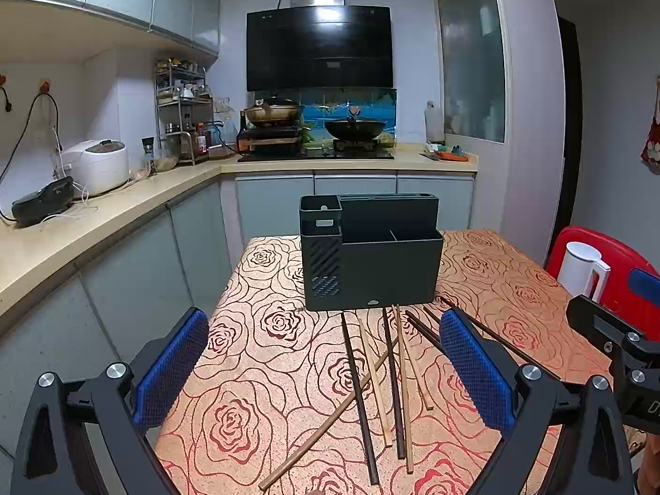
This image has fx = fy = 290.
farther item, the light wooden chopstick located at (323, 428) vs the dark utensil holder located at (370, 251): dark utensil holder
